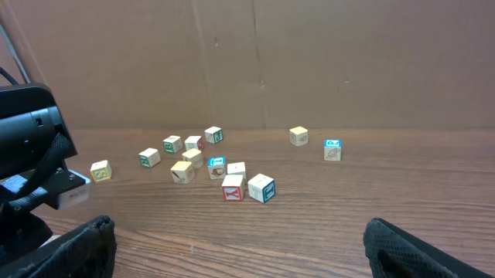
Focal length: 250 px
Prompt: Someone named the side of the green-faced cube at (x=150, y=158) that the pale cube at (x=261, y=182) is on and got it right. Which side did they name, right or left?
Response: right

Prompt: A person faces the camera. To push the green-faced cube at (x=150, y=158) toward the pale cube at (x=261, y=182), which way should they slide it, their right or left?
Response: left

